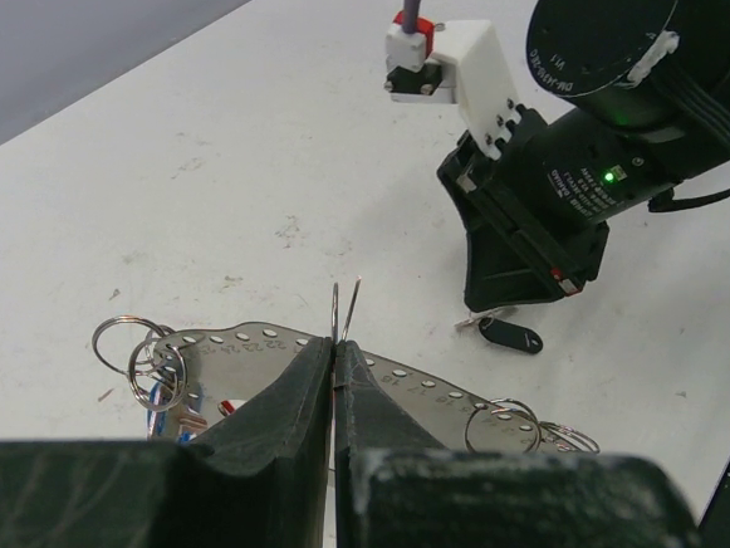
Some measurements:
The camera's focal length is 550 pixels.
Which is the closer of the two, the black key @ (512, 337) or the surface at (87, 295)?
=> the black key @ (512, 337)
Which is the closer of the two, the surface at (255, 27) or the surface at (695, 321)?
=> the surface at (695, 321)
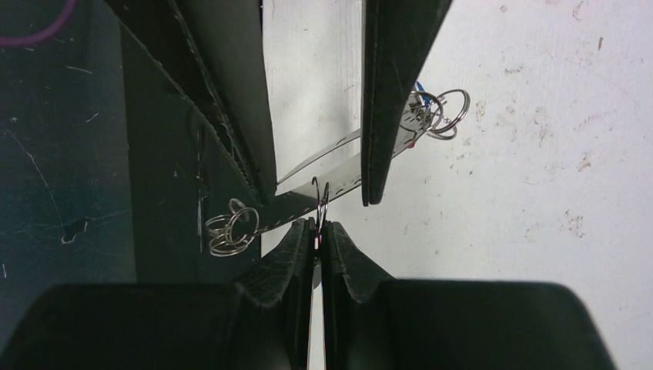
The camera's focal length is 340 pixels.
Which is the closer of the two, the surface at (217, 83) or the surface at (201, 143)?
=> the surface at (217, 83)
